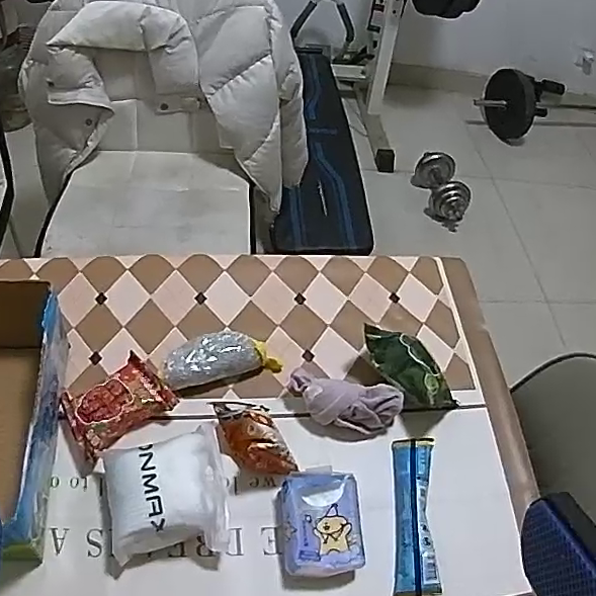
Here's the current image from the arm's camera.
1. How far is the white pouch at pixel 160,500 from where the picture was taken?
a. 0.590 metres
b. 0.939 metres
a
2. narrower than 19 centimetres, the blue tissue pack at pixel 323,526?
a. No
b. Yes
b
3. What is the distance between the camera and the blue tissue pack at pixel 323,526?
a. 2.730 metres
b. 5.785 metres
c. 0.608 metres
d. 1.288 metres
c
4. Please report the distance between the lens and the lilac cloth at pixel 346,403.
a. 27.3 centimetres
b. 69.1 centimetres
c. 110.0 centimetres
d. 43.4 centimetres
b
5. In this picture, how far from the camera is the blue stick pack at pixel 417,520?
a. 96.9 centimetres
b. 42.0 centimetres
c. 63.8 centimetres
c
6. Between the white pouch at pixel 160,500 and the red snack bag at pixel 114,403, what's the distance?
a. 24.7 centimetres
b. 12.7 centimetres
b
